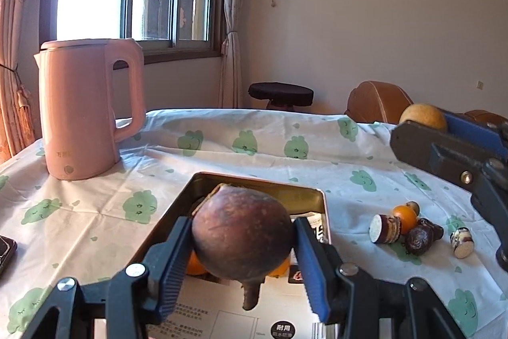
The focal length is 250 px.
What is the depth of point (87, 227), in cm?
23.4
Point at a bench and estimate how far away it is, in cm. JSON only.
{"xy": [281, 92], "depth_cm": 201.6}
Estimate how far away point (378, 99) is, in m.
1.292
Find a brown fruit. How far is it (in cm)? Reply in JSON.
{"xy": [243, 237], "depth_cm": 9.5}
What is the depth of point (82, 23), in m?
0.924
